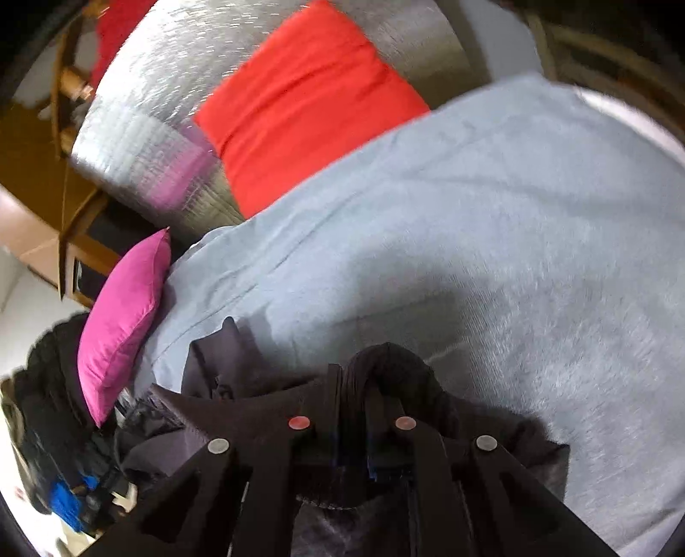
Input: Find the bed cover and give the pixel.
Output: [471, 257]
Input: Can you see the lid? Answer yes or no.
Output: no
